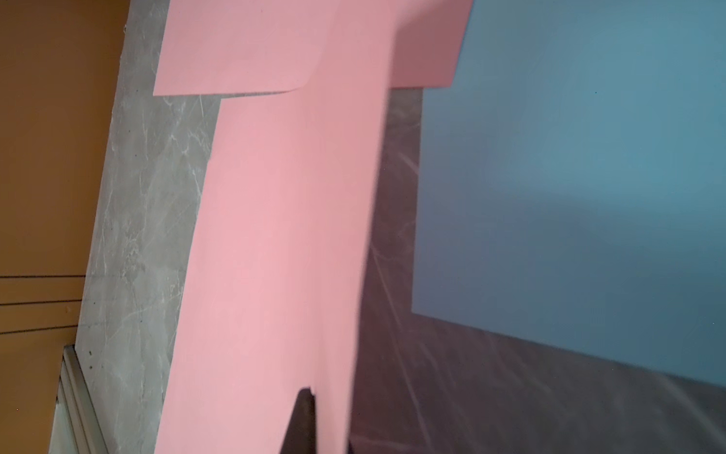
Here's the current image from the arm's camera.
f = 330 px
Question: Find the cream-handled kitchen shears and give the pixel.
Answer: no cream-handled kitchen shears visible

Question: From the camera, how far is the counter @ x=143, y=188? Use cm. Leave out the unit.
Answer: 28.4

